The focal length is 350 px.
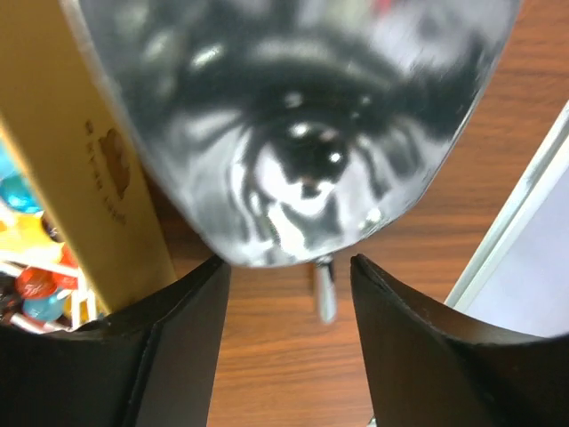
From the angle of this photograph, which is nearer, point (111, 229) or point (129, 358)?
point (129, 358)

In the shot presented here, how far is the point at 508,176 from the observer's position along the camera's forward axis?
0.140m

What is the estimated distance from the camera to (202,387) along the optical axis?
4.22 inches

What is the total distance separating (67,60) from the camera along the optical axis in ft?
0.243

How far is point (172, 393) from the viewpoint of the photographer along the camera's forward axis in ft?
0.268

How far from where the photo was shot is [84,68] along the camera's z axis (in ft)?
0.268

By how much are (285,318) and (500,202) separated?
4.63 inches

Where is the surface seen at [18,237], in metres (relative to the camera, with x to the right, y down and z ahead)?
(-0.094, 0.006, 0.119)

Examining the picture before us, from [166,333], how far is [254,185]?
0.039 m

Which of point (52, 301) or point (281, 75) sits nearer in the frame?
point (281, 75)

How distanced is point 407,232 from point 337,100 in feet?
0.307

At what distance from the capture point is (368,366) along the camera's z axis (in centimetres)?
11.9

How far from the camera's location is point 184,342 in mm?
90

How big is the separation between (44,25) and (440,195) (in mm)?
136

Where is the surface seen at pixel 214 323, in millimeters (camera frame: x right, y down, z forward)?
(-27, 36, 122)

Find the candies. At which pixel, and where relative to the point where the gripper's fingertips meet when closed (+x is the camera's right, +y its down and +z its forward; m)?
[31, 285], offset (-0.098, 0.007, -0.017)

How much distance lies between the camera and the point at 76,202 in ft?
0.242

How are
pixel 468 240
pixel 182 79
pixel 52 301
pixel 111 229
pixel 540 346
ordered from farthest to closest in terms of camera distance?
pixel 468 240
pixel 52 301
pixel 111 229
pixel 182 79
pixel 540 346
